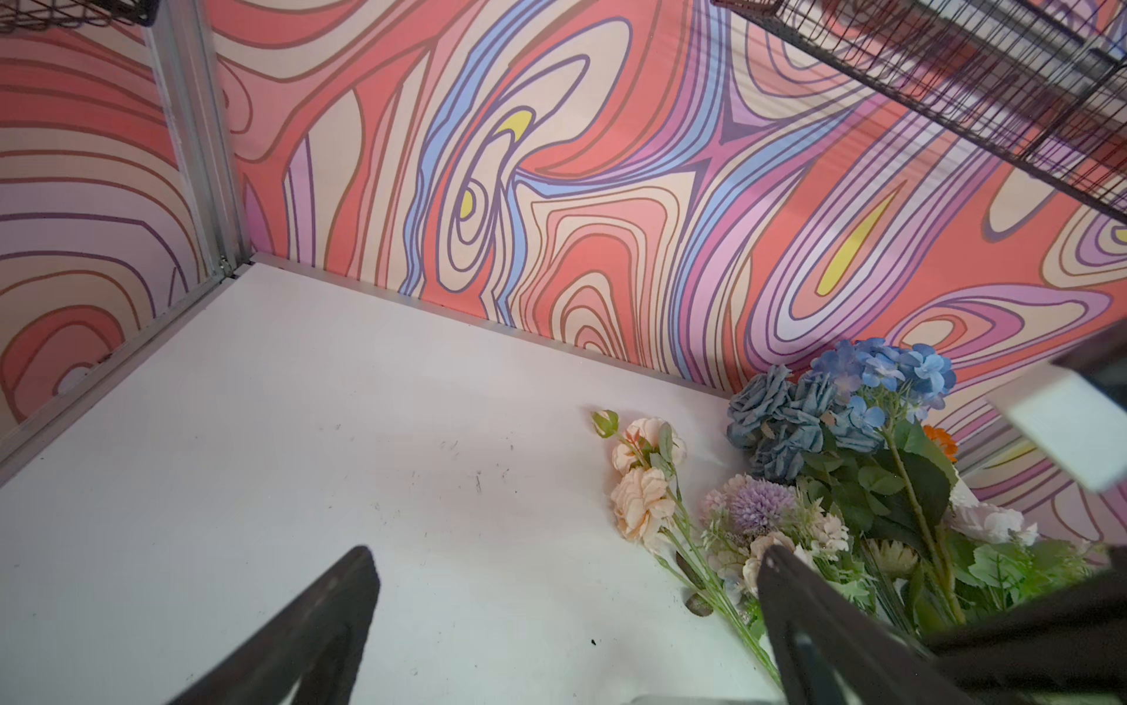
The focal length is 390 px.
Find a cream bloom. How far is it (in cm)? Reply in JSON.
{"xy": [643, 507], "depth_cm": 37.4}
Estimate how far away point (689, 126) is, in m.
0.425
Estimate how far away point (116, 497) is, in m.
0.276
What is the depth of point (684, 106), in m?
0.413
